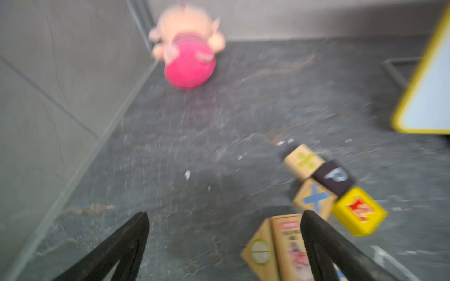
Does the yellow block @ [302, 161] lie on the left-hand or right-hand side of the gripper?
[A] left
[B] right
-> [B]
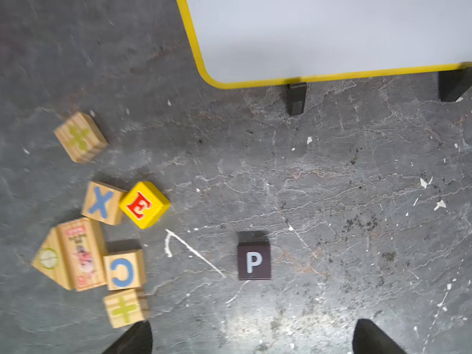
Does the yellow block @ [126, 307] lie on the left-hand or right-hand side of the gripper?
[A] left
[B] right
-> [A]
